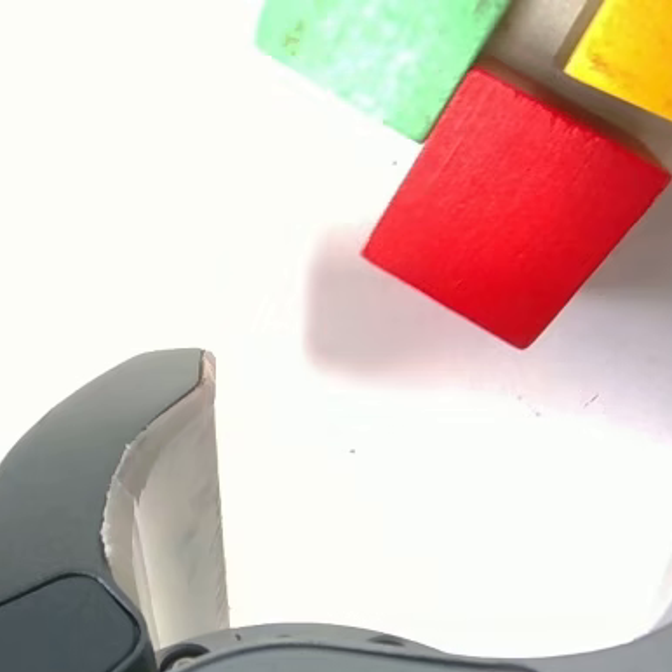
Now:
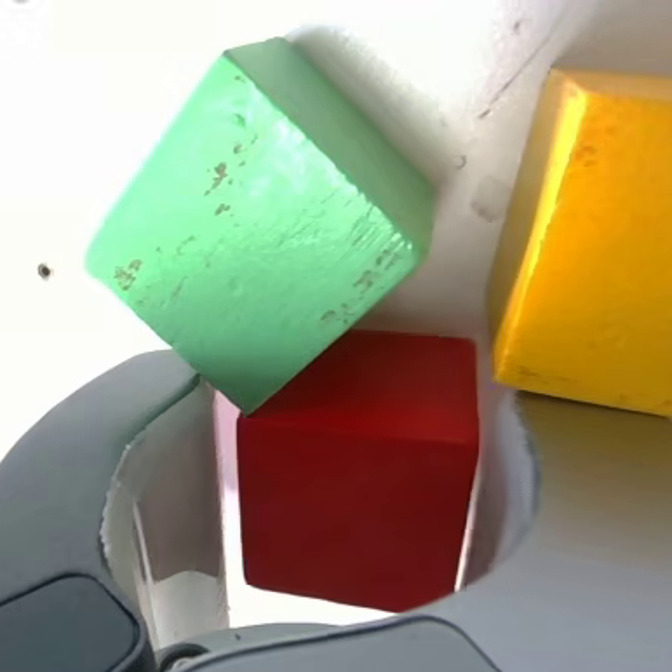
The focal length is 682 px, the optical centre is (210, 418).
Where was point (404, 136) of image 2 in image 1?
out of view
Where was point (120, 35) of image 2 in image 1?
out of view
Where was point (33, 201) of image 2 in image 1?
out of view
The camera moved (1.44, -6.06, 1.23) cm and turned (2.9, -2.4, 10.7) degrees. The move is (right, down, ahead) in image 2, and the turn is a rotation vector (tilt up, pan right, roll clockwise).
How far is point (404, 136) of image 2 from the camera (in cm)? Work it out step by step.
In image 1: out of view, so can't triangulate
Depth by eye ≈ 12.2 cm
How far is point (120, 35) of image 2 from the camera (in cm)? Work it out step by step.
In image 1: out of view, so can't triangulate
Depth by eye ≈ 12.7 cm
